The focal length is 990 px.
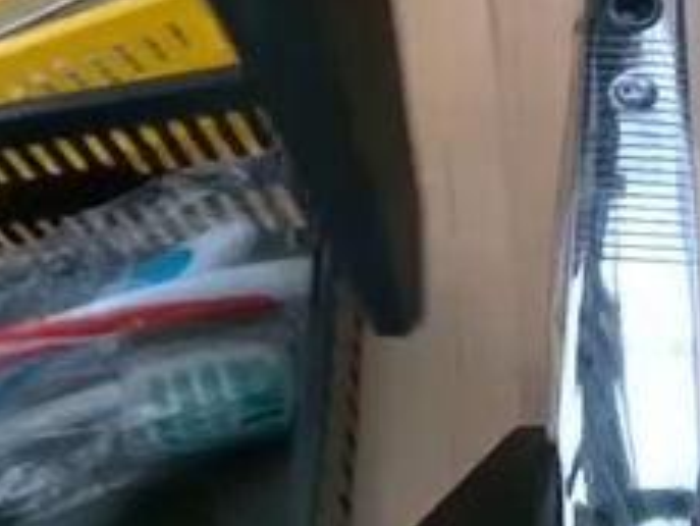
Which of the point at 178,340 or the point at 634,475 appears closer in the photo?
the point at 634,475

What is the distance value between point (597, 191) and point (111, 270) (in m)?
0.140

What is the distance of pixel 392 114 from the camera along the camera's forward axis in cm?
13.0

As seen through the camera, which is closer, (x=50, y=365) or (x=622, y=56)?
(x=622, y=56)

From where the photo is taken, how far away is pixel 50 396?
0.219 m

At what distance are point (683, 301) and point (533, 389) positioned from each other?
0.390ft

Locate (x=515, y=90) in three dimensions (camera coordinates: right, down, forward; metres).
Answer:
(0.043, -0.045, 0.256)

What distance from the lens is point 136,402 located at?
22.0 centimetres

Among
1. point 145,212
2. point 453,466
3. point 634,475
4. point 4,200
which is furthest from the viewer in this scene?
point 4,200

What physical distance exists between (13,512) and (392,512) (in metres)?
0.077

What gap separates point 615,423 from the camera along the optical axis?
0.095 metres

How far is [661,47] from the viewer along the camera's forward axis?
0.110m

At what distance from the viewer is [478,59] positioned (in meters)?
0.265

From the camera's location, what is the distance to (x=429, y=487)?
0.213m

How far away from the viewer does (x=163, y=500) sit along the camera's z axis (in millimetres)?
231

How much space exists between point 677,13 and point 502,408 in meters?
0.120

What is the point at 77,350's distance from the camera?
0.708ft

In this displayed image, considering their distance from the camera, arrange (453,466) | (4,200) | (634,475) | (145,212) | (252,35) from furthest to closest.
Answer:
1. (4,200)
2. (145,212)
3. (453,466)
4. (252,35)
5. (634,475)

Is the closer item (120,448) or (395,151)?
(395,151)

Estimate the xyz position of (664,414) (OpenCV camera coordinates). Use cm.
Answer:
(3.1, 1.5, 9.4)

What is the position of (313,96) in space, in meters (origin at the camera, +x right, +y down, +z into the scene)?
(-0.004, -0.019, 0.116)

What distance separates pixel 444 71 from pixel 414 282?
152mm

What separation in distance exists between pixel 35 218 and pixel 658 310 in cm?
19.4
